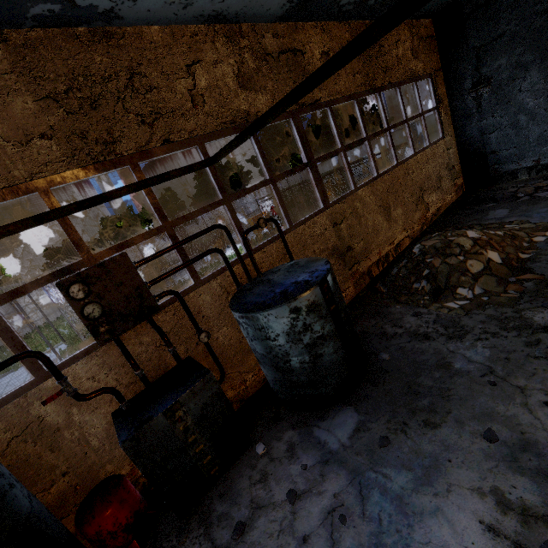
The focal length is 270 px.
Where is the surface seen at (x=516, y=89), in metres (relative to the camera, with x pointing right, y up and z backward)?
(8.82, 6.70, -9.95)

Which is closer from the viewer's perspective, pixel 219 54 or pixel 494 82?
pixel 219 54

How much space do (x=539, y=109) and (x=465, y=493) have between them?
13.0 m

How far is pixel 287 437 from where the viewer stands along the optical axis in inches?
179

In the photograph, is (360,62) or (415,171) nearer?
(360,62)

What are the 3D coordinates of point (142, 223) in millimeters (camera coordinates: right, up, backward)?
(-17569, 6696, -36625)

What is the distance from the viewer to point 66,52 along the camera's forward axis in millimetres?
3963

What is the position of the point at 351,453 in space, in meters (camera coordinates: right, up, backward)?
(1.10, -2.54, -3.89)

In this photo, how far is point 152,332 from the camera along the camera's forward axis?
4.67 m

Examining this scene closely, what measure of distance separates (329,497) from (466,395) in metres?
2.40

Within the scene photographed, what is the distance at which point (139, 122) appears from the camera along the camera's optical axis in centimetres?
453

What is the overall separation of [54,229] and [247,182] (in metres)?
73.1

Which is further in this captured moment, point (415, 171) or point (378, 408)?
point (415, 171)

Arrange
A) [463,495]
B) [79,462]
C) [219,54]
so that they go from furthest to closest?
1. [219,54]
2. [79,462]
3. [463,495]

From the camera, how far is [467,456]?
3291 mm

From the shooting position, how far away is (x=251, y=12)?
545 centimetres

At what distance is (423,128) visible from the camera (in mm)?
10484

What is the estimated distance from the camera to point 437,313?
580 centimetres

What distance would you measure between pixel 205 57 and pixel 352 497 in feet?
24.5

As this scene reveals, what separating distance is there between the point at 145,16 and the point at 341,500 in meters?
7.59

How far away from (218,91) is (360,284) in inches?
234

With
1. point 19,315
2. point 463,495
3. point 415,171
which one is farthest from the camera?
point 19,315

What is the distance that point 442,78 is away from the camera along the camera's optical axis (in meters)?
11.2
